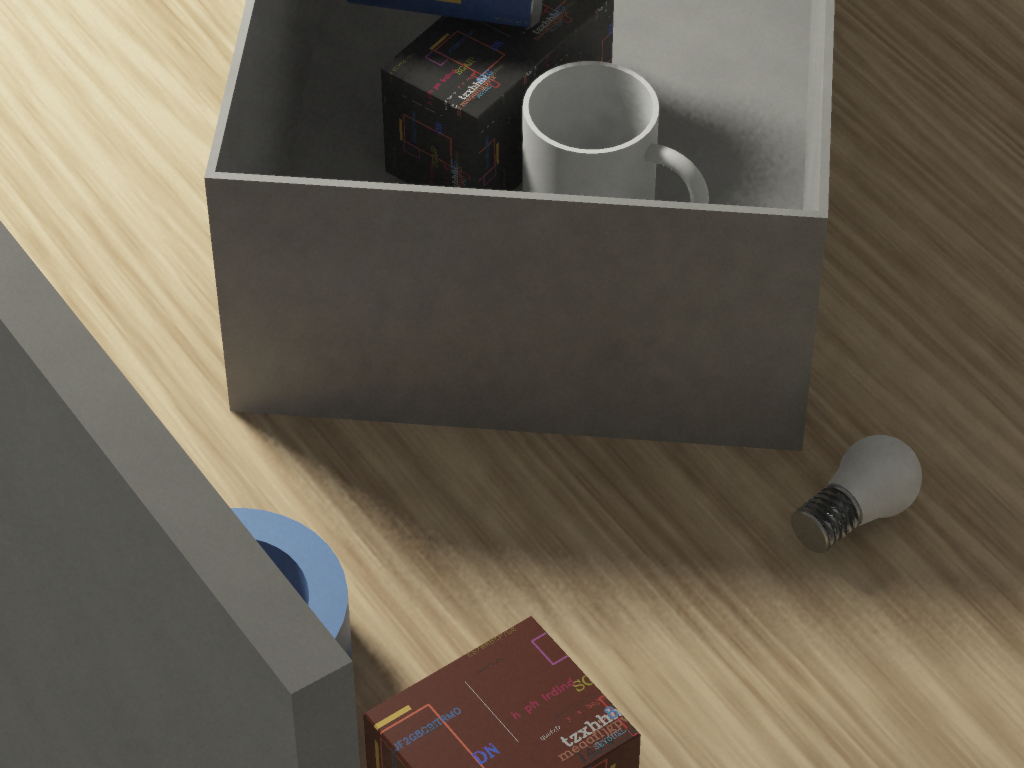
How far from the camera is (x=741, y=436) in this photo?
1514mm

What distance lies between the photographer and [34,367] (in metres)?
0.889

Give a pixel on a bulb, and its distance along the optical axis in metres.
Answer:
(860, 492), 1.456 metres

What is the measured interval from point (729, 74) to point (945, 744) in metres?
0.478

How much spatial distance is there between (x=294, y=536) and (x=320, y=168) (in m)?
0.307

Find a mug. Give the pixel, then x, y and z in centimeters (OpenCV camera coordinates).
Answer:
(593, 122), at (4.5, -14.5, 162.3)

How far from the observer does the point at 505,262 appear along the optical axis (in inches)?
56.47

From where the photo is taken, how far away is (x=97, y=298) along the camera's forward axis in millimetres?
1592

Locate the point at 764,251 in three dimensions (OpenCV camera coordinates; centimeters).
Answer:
(12.2, -6.4, 141.2)

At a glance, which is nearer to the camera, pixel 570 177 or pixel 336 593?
pixel 336 593

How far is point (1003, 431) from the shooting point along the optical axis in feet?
5.008

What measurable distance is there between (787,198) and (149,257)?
0.357m

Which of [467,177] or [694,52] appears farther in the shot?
[694,52]

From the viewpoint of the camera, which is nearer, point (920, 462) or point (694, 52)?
point (920, 462)

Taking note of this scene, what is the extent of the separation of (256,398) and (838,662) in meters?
0.335

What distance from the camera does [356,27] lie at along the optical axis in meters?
1.736

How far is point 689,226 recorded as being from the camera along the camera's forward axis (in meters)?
1.404

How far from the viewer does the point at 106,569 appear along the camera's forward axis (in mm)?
921

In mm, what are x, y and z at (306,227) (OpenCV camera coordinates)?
(-100, -76, 1429)
